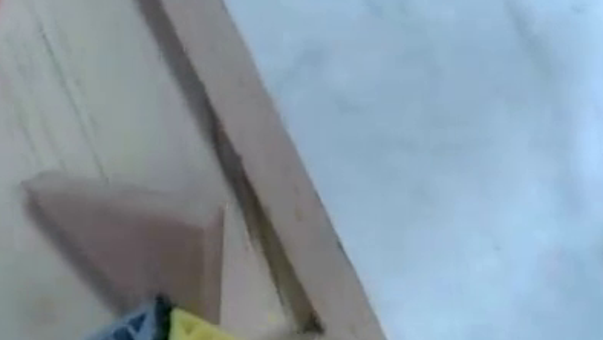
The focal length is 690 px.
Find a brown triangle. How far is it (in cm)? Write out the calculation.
Position in the image: (143, 244)
Endpoints: (48, 233), (221, 266)
Size in the image = √((221 − 48)² + (266 − 233)²) = 176 px
Physical size ≈ 3.3 cm
Depth = focal length × physical size ÷ size in the image = 690 × 3.3 ÷ 176 = 12.9 cm
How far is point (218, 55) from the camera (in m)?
0.12
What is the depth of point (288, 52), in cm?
12.7
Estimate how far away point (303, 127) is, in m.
0.13
